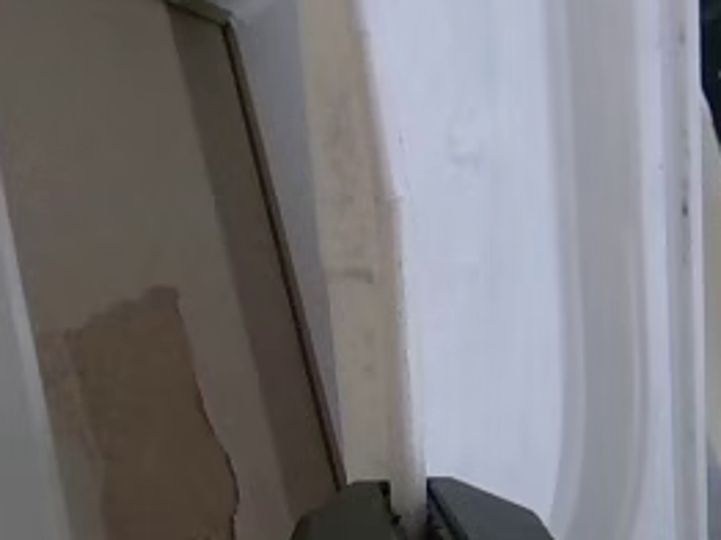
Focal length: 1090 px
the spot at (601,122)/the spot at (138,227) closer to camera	the spot at (601,122)
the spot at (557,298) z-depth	17cm
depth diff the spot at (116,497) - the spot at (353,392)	12cm
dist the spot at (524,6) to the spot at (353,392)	9cm
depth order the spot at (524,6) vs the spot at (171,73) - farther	the spot at (171,73)
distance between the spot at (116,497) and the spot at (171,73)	12cm
